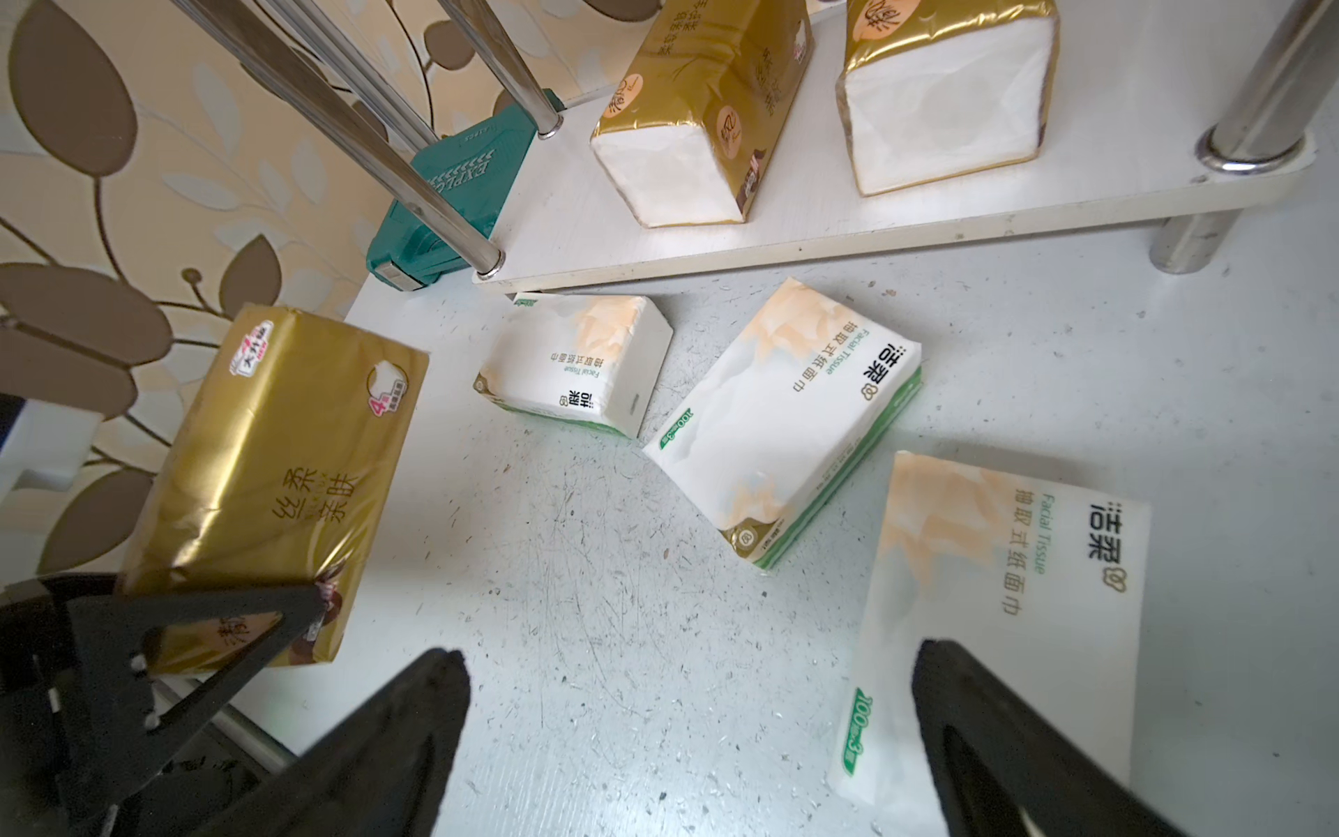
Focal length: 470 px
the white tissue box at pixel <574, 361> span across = 0.089 m
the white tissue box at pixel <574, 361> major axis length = 0.133 m
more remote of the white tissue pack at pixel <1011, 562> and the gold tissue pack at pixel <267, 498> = the gold tissue pack
